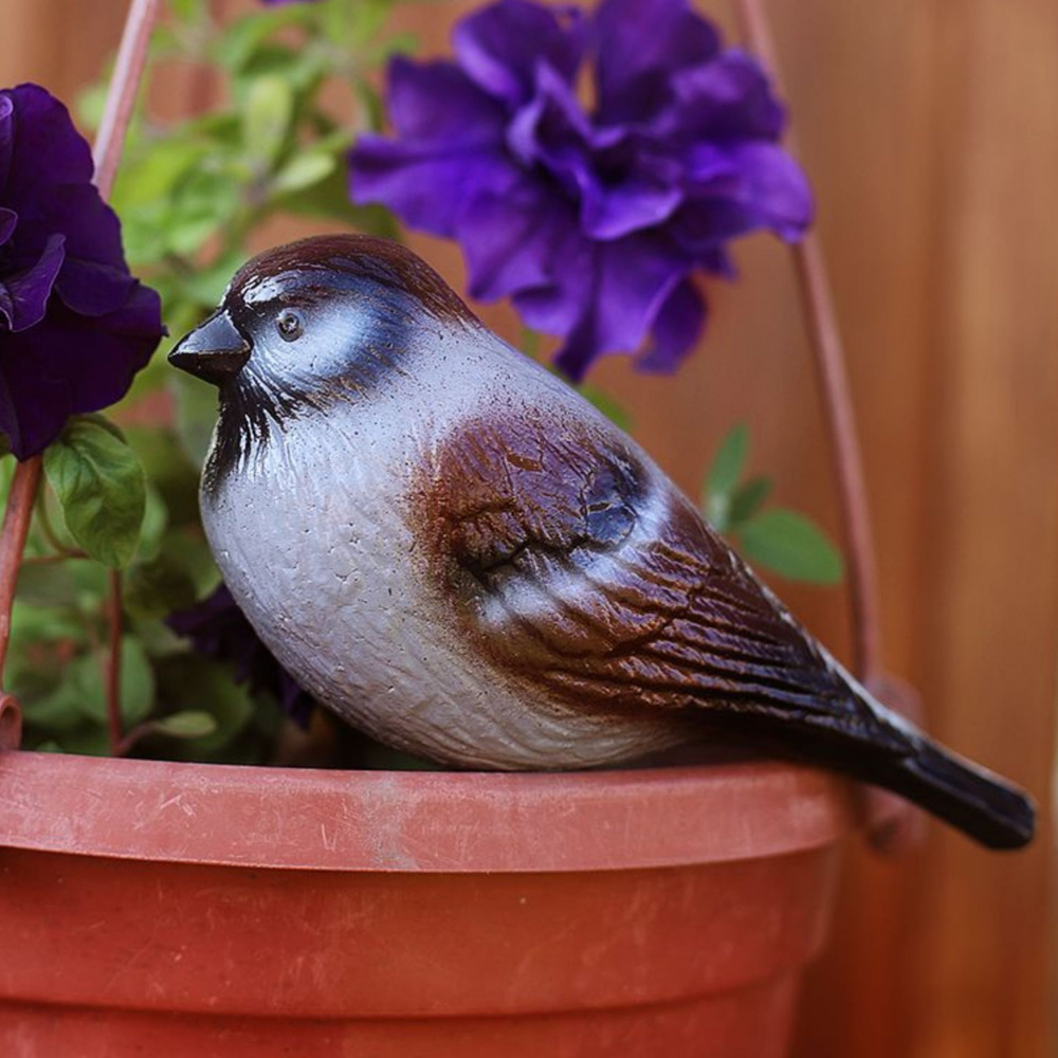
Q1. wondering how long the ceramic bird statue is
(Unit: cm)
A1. 16.0 centimeters

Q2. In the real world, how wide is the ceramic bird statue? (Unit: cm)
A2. 6.4 centimeters

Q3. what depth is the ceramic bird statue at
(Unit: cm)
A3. 36.1 centimeters

